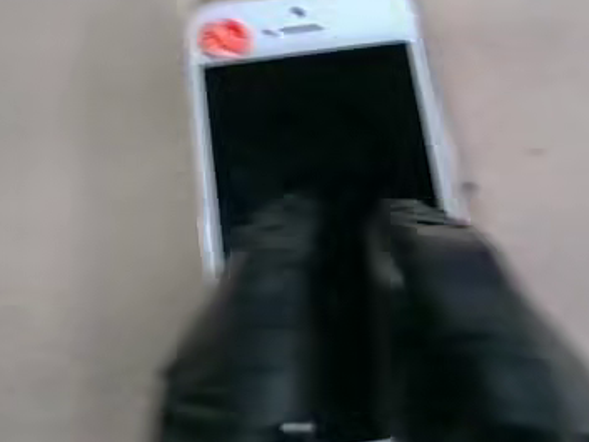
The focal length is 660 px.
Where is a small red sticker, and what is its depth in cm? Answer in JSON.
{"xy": [222, 39], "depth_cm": 15.1}
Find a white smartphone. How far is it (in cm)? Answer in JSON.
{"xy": [292, 70], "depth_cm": 14.8}
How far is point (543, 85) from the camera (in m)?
0.153
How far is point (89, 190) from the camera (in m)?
0.154
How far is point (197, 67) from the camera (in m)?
0.149
